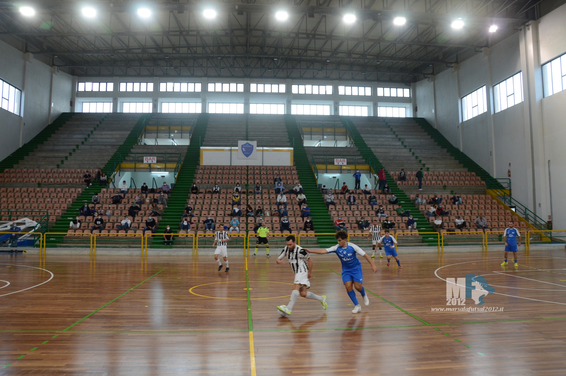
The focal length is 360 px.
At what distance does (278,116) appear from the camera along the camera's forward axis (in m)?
39.1

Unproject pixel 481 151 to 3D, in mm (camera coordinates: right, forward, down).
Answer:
(16963, 30965, -3085)

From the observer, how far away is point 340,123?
123 ft

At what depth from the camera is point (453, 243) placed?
2194cm

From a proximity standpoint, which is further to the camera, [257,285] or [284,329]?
[257,285]

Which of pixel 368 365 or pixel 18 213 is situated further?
pixel 18 213

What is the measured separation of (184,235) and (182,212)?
5632mm

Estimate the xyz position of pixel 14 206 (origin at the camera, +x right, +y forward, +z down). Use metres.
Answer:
(-17.13, 23.02, 1.20)

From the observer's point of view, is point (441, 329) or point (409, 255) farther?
point (409, 255)

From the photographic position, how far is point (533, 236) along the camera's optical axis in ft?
74.3

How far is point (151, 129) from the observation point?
35725 mm

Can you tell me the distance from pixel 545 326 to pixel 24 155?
36.2 m

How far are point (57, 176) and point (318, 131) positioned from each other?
23.0m

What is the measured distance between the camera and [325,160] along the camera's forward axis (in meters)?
30.4

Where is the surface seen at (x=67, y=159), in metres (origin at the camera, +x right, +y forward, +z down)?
(-18.12, 30.41, -2.36)

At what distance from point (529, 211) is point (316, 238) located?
50.4 ft

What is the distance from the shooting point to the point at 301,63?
132 feet

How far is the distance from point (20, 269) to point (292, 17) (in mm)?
26110

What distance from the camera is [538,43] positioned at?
24291 mm

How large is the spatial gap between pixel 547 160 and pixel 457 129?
11.2 metres

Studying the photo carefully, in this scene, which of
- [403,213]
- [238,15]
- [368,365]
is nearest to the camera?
[368,365]

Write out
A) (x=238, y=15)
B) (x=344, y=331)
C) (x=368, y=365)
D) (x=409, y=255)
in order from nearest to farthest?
(x=368, y=365) → (x=344, y=331) → (x=409, y=255) → (x=238, y=15)

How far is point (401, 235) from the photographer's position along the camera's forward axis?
22.0 m
